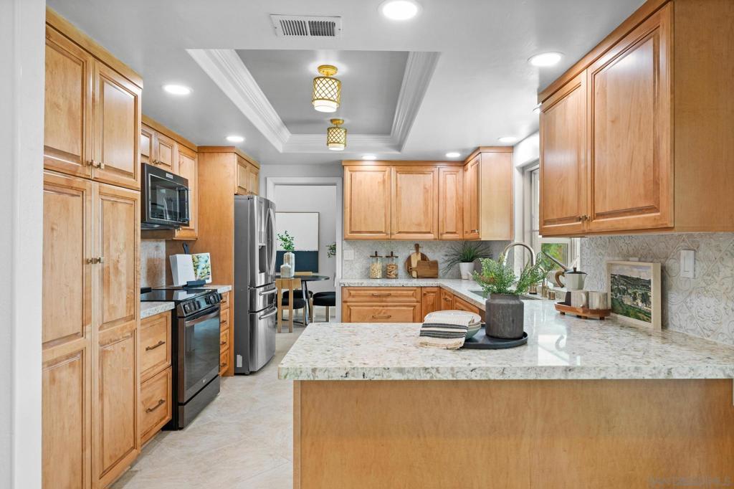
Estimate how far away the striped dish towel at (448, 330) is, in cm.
177.2
